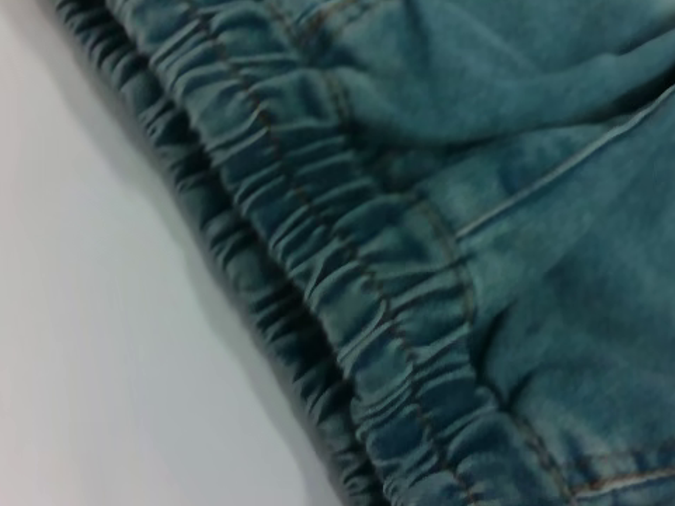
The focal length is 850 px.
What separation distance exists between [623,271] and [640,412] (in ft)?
0.16

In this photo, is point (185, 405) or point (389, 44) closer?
point (185, 405)

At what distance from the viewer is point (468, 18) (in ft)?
0.95

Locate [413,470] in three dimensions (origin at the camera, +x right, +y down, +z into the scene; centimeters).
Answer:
(1.9, 5.4, 21.3)

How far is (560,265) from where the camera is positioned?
27.0 cm

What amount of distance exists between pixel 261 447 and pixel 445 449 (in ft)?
0.15

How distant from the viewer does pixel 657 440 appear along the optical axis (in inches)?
9.80

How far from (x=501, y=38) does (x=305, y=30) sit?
0.10 meters

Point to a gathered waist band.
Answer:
[352, 293]

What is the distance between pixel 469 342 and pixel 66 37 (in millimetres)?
140

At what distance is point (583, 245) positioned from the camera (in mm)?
275

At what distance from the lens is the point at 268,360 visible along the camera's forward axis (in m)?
0.22

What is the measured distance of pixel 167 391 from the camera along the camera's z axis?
0.20 metres

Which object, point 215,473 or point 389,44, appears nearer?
point 215,473

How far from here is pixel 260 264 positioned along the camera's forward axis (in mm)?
226

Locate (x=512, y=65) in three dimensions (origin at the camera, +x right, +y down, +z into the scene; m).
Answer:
(0.059, -0.063, 0.289)

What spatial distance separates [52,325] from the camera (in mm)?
197
